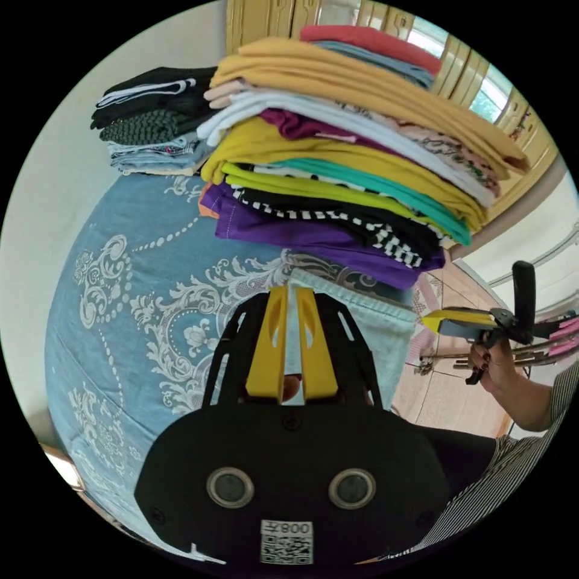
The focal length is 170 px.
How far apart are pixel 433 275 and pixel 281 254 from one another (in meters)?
1.953

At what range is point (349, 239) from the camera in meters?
0.366

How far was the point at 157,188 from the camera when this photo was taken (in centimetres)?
47.5

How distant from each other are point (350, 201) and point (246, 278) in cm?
29.3

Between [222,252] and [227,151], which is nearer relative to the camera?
[227,151]

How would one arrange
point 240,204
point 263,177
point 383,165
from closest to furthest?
point 383,165, point 263,177, point 240,204

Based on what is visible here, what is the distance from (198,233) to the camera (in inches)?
17.08

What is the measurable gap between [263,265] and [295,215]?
0.482 ft

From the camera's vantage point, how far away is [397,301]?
41.6 centimetres

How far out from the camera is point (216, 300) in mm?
391

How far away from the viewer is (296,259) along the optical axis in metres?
0.434

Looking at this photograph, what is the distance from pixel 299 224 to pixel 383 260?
214mm

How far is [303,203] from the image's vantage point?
0.331 meters

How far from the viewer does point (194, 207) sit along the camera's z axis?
1.503ft

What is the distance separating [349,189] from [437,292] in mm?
1946

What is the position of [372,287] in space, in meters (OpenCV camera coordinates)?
(0.215, -0.022, 0.424)

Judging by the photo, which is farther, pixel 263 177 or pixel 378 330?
pixel 378 330

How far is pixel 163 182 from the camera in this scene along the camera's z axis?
48.4cm

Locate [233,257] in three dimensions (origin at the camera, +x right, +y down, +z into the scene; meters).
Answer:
(-0.155, -0.098, 0.421)

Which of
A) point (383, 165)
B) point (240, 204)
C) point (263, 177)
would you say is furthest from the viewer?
point (240, 204)

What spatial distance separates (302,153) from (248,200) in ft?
0.578

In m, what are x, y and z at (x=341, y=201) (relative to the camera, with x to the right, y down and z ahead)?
(0.099, -0.188, 0.301)

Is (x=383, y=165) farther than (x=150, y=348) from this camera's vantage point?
No
